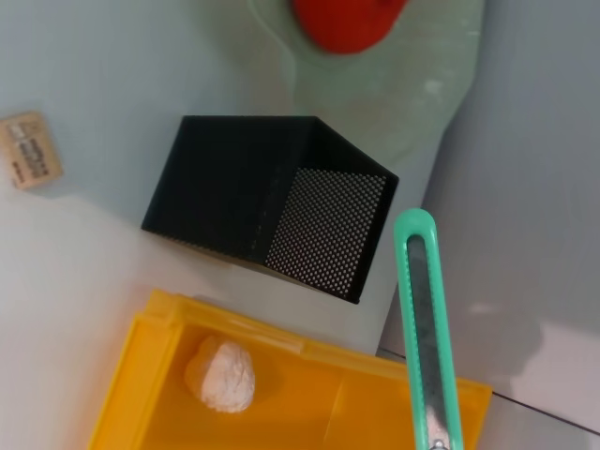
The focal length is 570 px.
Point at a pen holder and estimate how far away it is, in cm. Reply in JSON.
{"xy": [272, 220], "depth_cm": 24.9}
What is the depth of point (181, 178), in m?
0.311
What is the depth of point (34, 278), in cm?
28.7
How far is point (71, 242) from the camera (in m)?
0.297
